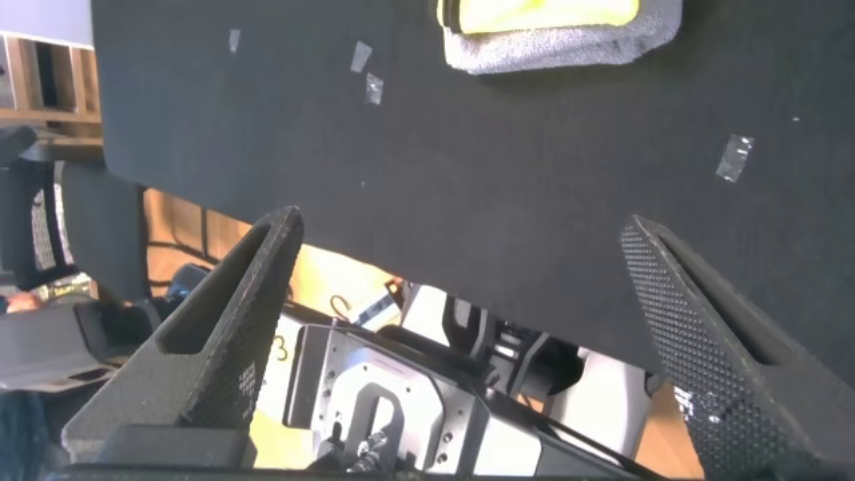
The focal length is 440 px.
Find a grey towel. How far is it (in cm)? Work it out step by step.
Location: (592, 44)
Endpoints: (446, 60), (678, 25)
Span in pixels = sqrt((678 - 446)**2 + (60 - 25)**2) = 235 px
Real span ~ 16.1 cm
Distance = focal length * real span / span in pixels = 440 * 16.1 / 235 = 30.1 cm
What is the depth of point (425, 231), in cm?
44.3
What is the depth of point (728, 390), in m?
0.08
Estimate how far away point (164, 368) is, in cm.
7.7
